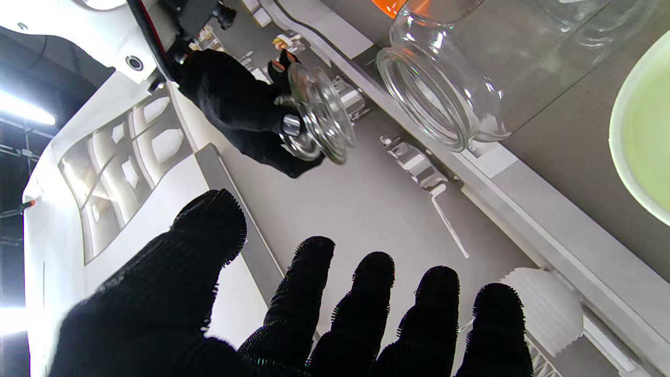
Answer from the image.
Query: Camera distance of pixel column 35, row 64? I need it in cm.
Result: ~277.4 centimetres
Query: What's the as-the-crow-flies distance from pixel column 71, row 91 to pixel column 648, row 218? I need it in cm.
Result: ~429.9 centimetres
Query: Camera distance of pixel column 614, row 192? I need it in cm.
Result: ~32.9 centimetres
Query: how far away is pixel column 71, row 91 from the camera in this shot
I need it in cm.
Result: ~303.6 centimetres
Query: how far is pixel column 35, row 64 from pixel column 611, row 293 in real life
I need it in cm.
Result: ~431.2 centimetres
